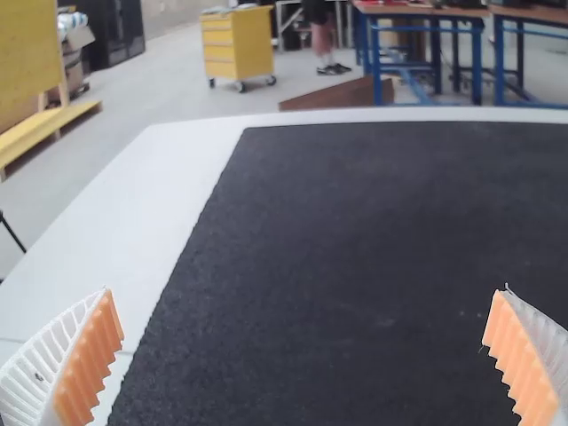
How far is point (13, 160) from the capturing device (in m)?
3.476

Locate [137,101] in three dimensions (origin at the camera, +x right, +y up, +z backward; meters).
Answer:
(-1.755, 1.248, -4.690)

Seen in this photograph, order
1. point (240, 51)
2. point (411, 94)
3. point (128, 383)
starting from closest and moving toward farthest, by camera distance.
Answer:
point (128, 383) < point (411, 94) < point (240, 51)

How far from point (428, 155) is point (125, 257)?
1.599 feet

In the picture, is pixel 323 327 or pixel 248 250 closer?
pixel 323 327

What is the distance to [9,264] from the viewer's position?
2.027m

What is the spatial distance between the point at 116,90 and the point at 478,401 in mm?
5904

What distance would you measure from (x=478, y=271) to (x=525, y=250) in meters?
0.074

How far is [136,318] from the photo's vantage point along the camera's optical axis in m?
0.448

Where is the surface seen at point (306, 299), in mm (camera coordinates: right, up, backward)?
(0, -72, -453)

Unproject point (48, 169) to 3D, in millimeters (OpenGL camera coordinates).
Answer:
(-1908, 384, -3144)

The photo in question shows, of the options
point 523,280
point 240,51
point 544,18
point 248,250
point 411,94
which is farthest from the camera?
point 240,51

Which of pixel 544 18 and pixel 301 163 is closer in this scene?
pixel 301 163

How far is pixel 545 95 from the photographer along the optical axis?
3715 millimetres

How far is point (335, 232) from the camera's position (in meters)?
0.561

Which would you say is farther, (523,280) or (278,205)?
(278,205)

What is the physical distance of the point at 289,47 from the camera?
21.008 ft

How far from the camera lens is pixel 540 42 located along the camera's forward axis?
18.480ft

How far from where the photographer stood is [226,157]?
825 millimetres

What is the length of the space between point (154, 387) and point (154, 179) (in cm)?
47.7

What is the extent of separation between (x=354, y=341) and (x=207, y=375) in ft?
0.410

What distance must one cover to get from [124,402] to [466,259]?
1.188 feet

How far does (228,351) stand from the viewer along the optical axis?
39.5 cm
